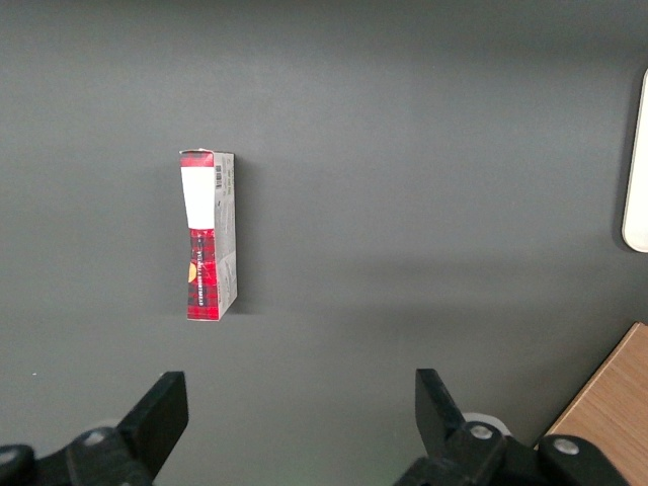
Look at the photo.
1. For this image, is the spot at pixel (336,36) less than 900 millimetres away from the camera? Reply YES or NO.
YES
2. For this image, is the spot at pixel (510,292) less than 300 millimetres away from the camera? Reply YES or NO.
NO
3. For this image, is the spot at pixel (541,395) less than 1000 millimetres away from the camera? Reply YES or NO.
YES
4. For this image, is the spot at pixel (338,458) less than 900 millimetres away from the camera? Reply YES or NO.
YES
